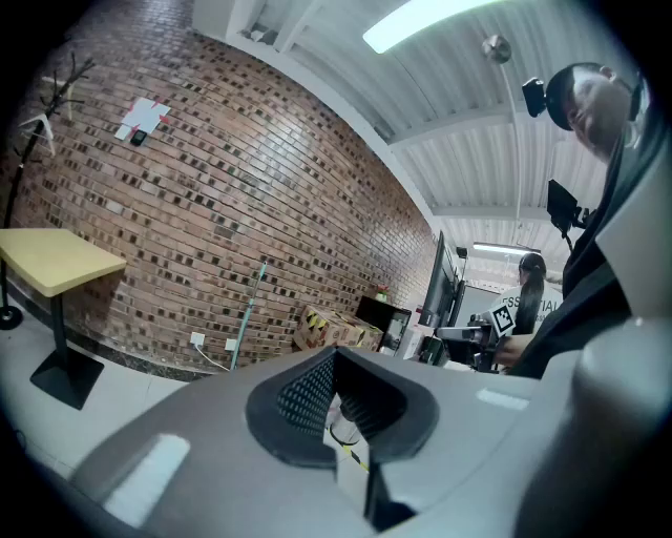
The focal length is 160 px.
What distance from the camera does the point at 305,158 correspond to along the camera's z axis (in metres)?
1.043

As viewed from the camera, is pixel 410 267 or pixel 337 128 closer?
pixel 337 128

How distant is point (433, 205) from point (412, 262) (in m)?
1.257

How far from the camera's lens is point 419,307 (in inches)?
76.71

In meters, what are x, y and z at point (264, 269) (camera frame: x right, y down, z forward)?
(-0.483, 0.008, 1.008)

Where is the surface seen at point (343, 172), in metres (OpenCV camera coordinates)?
(0.067, -0.838, 1.265)

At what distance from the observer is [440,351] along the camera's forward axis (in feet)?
3.897

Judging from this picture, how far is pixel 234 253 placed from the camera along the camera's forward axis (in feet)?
2.918

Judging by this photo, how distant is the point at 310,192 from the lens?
1.124 m

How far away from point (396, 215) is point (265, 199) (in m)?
1.472

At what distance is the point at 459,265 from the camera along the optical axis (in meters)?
4.098

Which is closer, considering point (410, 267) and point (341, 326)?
point (341, 326)

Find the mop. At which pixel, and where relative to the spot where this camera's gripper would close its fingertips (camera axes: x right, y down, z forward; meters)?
[247,316], offset (-0.591, 0.264, 0.827)

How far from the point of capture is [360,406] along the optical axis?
77 millimetres

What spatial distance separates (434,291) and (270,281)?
1.136m

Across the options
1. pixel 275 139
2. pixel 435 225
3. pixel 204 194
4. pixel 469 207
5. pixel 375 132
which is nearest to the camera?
pixel 204 194

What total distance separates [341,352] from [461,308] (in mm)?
1771

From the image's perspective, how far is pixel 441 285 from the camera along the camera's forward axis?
1088 mm
